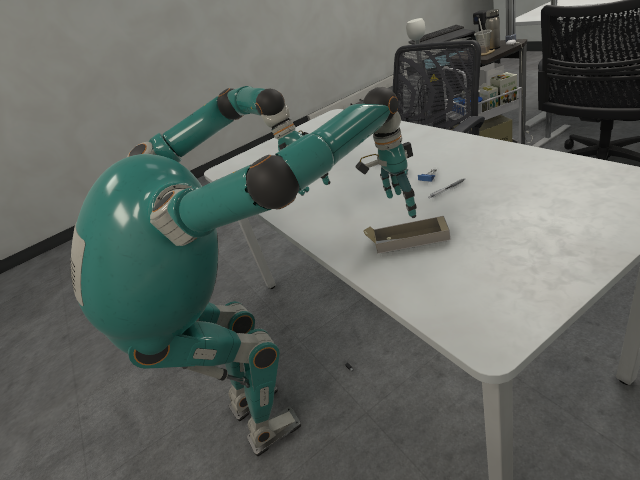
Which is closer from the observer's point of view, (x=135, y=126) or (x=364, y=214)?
(x=364, y=214)

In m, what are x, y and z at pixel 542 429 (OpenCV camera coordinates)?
(0.727, 0.619, 1.360)

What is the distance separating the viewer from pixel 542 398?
1.44 metres

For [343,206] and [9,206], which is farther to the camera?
[9,206]

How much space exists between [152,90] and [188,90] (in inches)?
12.11

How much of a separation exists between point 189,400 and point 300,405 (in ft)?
1.73

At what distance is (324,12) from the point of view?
4.15m

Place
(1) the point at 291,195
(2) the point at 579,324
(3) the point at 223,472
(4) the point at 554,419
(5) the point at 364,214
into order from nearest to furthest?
(1) the point at 291,195
(5) the point at 364,214
(4) the point at 554,419
(3) the point at 223,472
(2) the point at 579,324

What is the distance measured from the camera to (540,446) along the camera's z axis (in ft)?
4.33

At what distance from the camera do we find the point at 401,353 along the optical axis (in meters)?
1.75

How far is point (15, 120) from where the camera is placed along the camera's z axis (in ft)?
10.30

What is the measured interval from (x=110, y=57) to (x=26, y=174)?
1.14m

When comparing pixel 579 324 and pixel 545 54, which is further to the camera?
pixel 545 54

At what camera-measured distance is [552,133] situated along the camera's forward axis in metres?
2.89

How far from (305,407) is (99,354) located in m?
1.29

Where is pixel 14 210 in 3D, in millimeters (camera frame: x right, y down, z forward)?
(-2451, -237, 3339)

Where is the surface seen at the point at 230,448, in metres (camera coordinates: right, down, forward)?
(-0.343, 0.800, 1.597)

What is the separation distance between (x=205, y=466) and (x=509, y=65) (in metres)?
4.56

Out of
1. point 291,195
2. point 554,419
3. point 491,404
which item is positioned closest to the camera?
point 291,195

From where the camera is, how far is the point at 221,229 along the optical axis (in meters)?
3.06

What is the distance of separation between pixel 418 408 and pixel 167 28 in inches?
136.72

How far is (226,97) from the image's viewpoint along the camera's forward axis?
1267 mm

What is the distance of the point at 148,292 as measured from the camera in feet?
3.35
